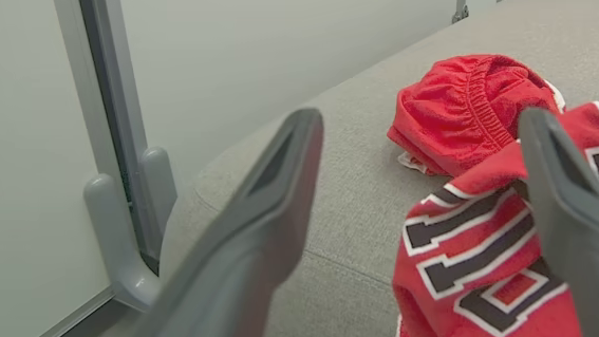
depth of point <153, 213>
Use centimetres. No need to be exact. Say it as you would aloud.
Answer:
Eighty-three centimetres.
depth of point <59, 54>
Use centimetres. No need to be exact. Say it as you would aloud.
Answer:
Sixty-six centimetres.
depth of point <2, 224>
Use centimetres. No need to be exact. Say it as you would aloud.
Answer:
Sixty-eight centimetres.
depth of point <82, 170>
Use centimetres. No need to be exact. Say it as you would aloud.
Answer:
Seventy-three centimetres.
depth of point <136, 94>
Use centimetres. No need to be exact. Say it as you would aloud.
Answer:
Seventy-six centimetres.
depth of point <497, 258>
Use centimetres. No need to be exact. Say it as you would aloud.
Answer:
Fourteen centimetres.
